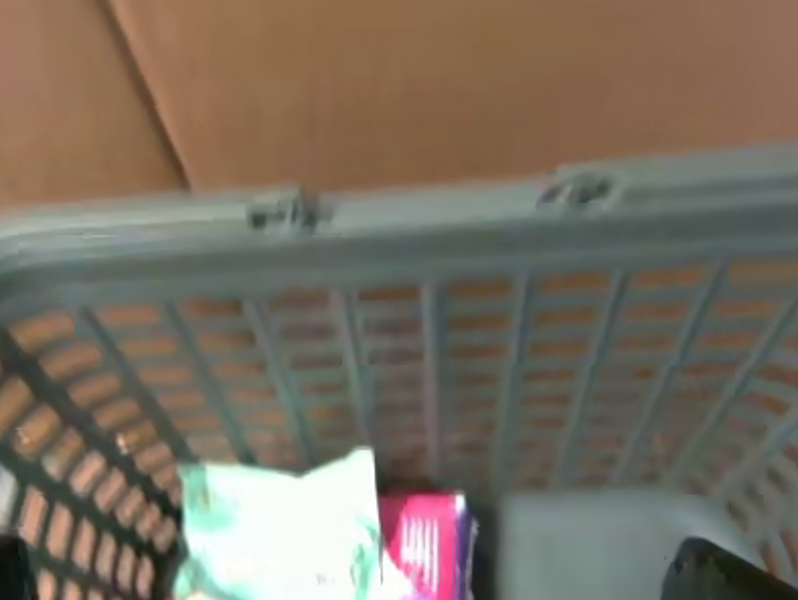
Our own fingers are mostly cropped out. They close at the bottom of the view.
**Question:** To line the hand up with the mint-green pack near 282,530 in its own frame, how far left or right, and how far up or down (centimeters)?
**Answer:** Move 3.3 centimeters to the left and 17.0 centimeters down.

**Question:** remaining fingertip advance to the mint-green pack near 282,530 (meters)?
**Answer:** I'd say 0.198 meters.

